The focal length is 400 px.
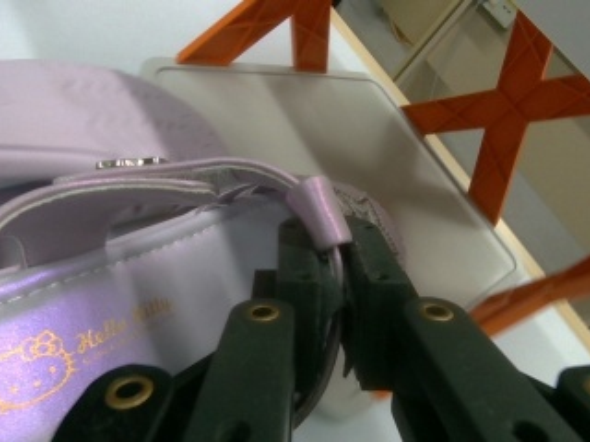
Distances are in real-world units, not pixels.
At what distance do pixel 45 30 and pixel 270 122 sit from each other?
0.148 meters

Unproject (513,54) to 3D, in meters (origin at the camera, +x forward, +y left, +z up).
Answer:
(0.315, -0.171, 0.131)

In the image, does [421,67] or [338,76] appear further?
[421,67]

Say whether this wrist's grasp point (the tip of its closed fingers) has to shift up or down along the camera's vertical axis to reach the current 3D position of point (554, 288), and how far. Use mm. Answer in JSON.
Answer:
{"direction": "down", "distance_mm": 23}

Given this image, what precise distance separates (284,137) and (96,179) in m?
0.180

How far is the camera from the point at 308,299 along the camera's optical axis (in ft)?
0.257

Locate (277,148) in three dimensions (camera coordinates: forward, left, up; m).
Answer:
(0.271, 0.012, 0.049)

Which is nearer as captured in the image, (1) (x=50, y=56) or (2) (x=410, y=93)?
(1) (x=50, y=56)

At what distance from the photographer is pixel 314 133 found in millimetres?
302

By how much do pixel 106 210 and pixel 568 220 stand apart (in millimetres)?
1469

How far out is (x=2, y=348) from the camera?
105 mm

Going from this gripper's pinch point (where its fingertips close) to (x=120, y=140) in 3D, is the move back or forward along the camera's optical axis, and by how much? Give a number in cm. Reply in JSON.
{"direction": "forward", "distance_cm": 3.7}

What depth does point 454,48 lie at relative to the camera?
5.034 ft

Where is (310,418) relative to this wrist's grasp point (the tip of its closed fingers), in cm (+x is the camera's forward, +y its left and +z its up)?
(7.3, -0.1, -8.5)

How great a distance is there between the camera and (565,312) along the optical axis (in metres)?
0.365

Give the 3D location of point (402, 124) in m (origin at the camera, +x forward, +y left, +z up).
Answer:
(0.382, -0.102, 0.092)

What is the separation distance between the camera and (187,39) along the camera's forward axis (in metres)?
0.302

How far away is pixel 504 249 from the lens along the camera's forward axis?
346 mm

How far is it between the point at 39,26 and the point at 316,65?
7.89 inches

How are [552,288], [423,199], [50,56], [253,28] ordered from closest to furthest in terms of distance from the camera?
[552,288] → [50,56] → [253,28] → [423,199]

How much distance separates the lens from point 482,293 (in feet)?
0.971

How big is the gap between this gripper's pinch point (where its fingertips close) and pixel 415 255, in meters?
0.188

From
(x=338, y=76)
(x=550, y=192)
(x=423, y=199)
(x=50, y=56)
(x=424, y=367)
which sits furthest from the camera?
(x=550, y=192)

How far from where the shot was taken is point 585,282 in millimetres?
156

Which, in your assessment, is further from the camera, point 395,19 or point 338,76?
point 395,19

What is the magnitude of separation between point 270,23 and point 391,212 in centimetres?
15.8

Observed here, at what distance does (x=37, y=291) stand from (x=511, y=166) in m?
0.345
